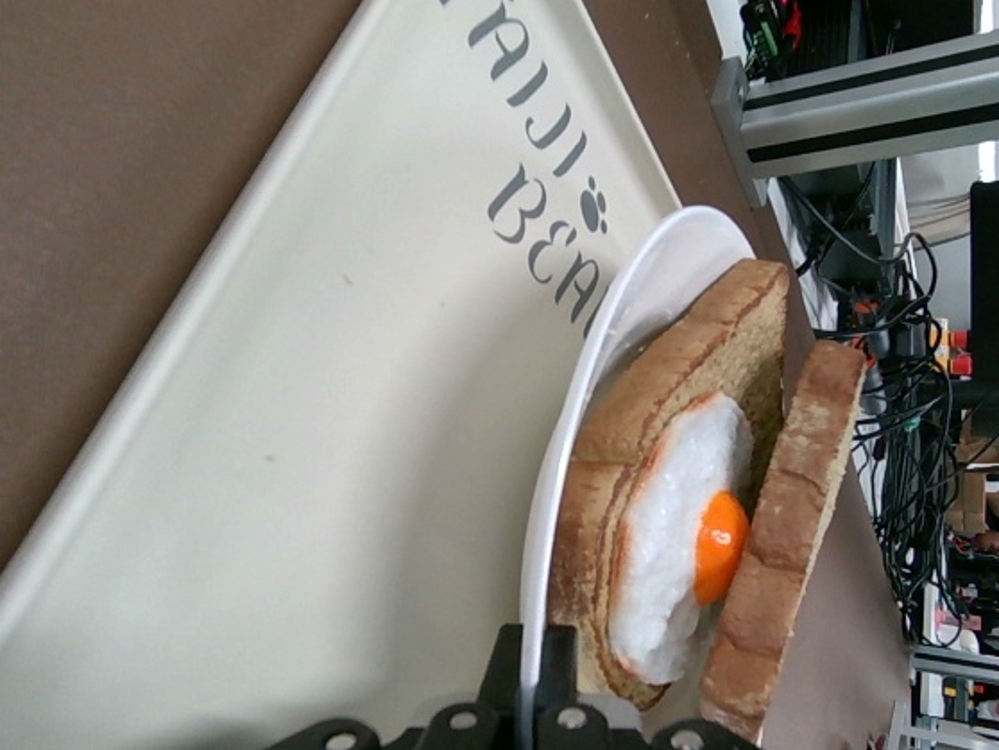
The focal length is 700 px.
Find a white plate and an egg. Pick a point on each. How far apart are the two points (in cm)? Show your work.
White plate: at (699, 242), depth ~ 21.1 cm
Egg: at (683, 521), depth ~ 19.3 cm
Offset in the image plane ~ 8.2 cm
Depth offset = 21.1 - 19.3 = 1.8 cm
Distance = sqrt(offset in the image plane**2 + depth offset**2) = sqrt(8.2**2 + 1.8**2) = 8.4 cm
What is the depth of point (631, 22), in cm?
28.8
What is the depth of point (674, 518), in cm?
18.9
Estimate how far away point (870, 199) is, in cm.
52.6
